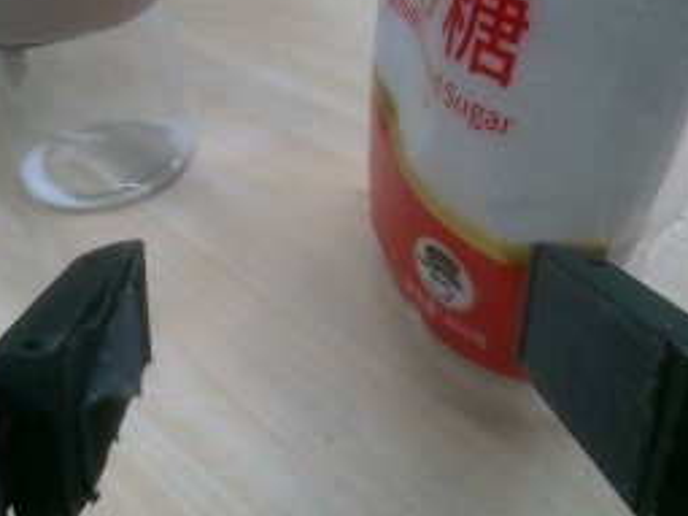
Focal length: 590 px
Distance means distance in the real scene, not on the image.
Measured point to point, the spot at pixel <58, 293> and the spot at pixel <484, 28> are 9.0 cm apart.
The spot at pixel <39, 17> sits 16.9 cm from the camera.
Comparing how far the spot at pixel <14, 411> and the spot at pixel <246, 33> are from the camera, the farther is the spot at pixel <246, 33>.
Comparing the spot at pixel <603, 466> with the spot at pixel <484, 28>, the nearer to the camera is the spot at pixel <603, 466>.
